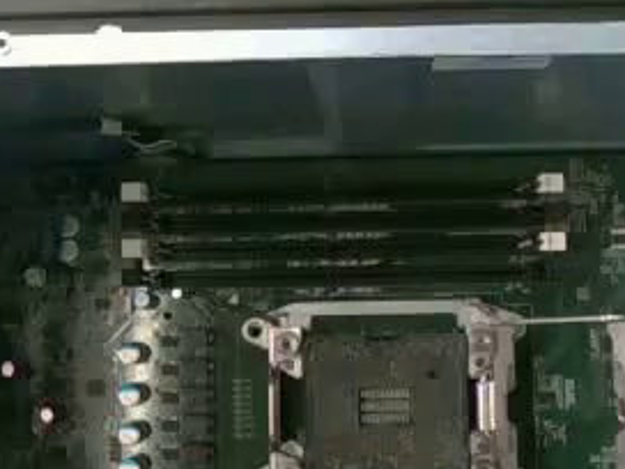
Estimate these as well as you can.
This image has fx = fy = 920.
In this picture, how far from the camera is the surface at 129,306? Tell me briefly. -> 338mm.
Which is at less depth: the surface at 426,203 or the surface at 40,54? Tell me briefly. -> The surface at 40,54, I think.
Depth estimate for the surface at 318,410, please. Answer in a sentence. -> It's roughly 327mm from the lens.
Quick check: how far is the surface at 318,410 from the surface at 380,208? Answer in a sentence. -> That's roughly 77mm.
